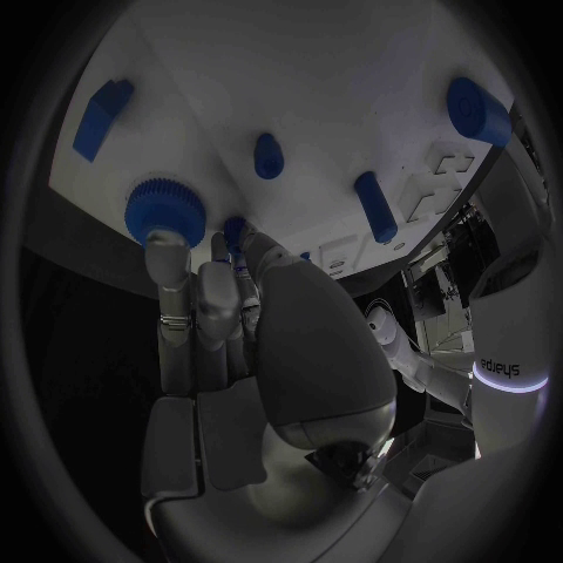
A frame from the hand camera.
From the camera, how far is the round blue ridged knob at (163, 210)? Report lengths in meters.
Approximately 0.081 meters.
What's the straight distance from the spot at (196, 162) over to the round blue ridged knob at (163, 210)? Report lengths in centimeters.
Approximately 3.2 centimeters.
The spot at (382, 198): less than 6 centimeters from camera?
No.
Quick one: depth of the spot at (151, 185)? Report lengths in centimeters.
Approximately 7.2 centimeters.
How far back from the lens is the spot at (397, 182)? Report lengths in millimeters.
Approximately 114 millimeters.
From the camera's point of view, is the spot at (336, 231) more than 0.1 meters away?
Yes.
